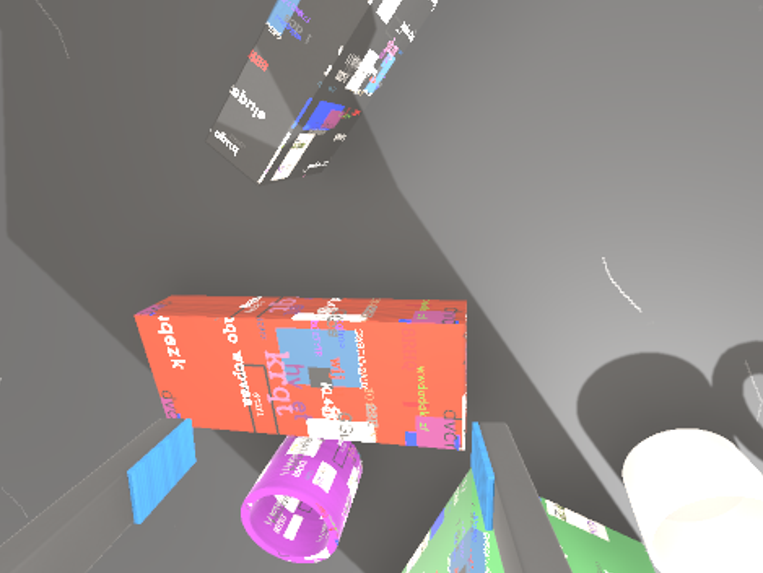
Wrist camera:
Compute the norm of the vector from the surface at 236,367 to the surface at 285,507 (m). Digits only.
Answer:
0.086
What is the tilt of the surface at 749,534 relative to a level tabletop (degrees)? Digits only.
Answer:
88
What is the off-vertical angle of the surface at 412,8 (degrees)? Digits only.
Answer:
0
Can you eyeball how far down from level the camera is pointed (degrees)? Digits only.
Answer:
65
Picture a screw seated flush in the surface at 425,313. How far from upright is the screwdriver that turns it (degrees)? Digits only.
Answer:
90
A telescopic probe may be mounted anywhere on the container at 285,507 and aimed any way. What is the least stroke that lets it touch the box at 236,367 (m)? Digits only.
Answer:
0.014
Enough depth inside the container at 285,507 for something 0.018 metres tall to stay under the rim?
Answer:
Yep
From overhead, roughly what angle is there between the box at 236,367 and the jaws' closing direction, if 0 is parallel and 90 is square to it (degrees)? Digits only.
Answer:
3
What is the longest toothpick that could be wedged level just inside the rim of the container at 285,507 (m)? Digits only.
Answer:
0.038
